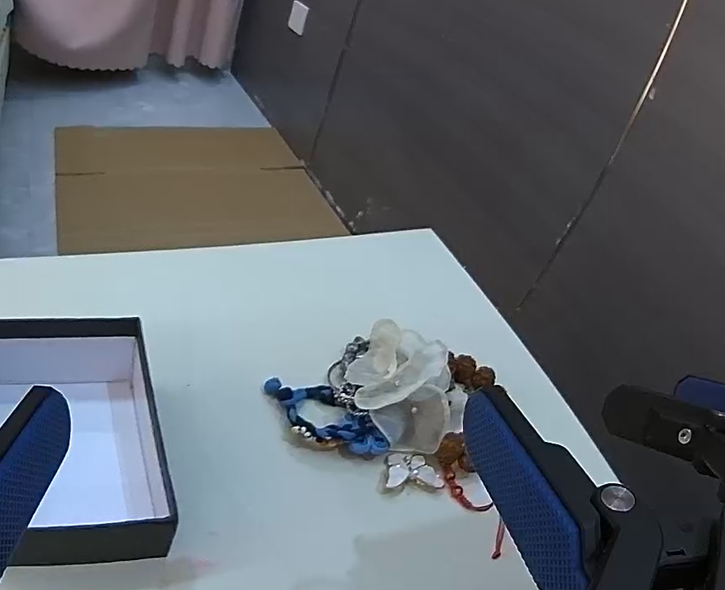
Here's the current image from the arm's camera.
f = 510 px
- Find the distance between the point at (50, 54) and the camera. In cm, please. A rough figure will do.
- In camera coordinates, the point at (50, 54) has a depth of 116 cm.
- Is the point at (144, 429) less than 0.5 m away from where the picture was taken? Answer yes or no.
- Yes
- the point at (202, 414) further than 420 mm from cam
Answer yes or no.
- No
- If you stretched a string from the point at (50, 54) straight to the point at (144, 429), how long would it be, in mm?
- The point at (144, 429) lies at a distance from the point at (50, 54) of about 1439 mm.
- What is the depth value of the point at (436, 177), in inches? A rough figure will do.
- Along the camera's viewing axis, the point at (436, 177) is 38 in out.
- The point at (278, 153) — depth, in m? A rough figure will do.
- In this image, the depth of the point at (278, 153) is roughly 1.38 m.
